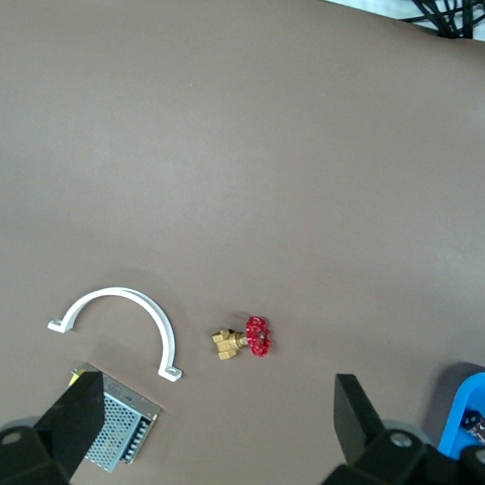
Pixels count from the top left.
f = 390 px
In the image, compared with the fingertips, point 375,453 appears lower.
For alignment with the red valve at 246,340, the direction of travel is right.
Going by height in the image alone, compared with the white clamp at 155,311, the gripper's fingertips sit lower.
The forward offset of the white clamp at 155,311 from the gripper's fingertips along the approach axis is 0.361 m.
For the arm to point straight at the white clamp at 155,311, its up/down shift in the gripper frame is 0.057 m down.
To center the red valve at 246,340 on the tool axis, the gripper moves 0.013 m to the right and 0.090 m down.
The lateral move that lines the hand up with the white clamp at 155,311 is 0.110 m to the left.
